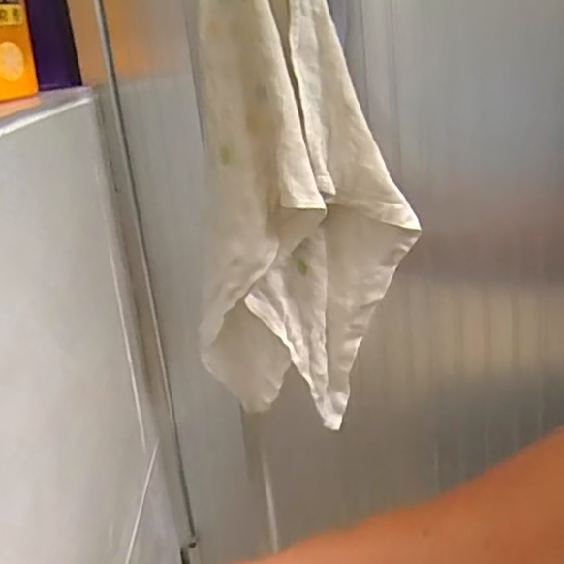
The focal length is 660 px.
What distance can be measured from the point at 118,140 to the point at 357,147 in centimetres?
22.3

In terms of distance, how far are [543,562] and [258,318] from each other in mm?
269

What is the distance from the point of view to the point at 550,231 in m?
0.714

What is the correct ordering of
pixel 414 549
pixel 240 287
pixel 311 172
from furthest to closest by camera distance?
pixel 240 287, pixel 311 172, pixel 414 549

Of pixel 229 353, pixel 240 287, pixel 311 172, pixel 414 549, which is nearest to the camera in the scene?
pixel 414 549

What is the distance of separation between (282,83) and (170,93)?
0.169 meters

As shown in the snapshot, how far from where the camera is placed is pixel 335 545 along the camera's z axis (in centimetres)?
36.1

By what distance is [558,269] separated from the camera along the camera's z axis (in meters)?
0.733

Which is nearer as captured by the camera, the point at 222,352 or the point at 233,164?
the point at 233,164

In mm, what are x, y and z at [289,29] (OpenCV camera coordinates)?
(5, -171, 432)

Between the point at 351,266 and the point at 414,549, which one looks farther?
the point at 351,266

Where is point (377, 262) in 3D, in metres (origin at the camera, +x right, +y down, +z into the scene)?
(0.073, -0.017, 0.505)

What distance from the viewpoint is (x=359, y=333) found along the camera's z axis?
0.541m

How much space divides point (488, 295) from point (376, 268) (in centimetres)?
31.2

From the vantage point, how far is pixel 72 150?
469 mm

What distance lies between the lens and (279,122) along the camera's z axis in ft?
1.443

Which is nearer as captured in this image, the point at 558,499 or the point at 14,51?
the point at 558,499

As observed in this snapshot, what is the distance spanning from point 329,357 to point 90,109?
279 mm

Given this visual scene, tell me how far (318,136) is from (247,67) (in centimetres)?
6.8

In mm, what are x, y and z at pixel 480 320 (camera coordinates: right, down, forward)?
(236, 42, 800)

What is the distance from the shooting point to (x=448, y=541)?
353mm

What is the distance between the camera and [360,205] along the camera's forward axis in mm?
481

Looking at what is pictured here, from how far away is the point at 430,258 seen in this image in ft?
2.480
